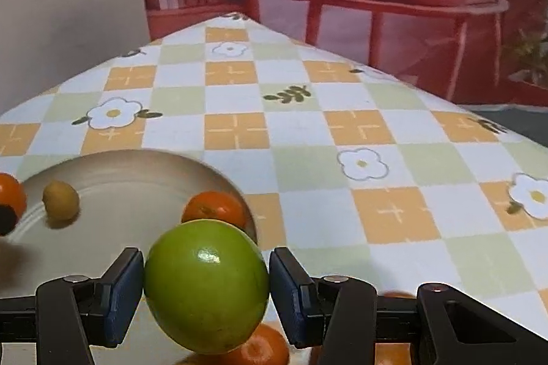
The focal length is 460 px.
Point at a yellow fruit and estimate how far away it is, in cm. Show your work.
Position in the image: (59, 197)
Opposite edges: (56, 180), (67, 223)
Size in pixels = sqrt((67 - 56)**2 + (223 - 180)**2) = 44 px
True size ~ 3.2 cm
Depth = focal length * true size / size in pixels = 460 * 3.2 / 44 = 33.5 cm
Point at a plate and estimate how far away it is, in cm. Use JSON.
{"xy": [134, 194], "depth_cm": 33.4}
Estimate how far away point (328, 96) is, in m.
0.439
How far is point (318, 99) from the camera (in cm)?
43.7
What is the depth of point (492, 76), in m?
0.852
